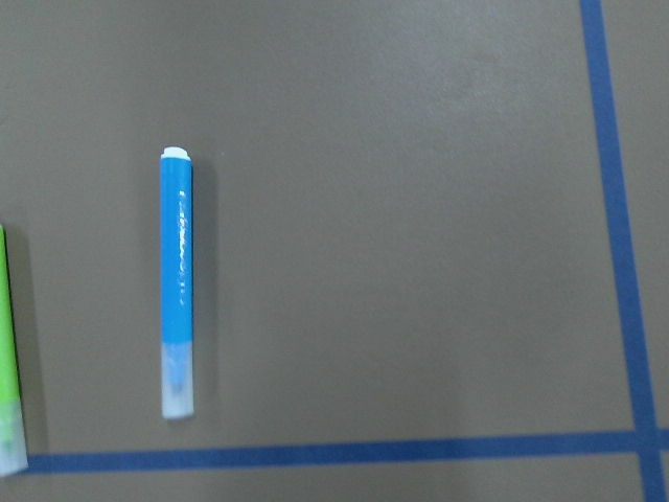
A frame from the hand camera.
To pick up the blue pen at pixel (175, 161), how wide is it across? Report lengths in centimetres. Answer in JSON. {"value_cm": 1.4}
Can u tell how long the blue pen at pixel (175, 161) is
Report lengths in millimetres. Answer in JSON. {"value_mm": 133}
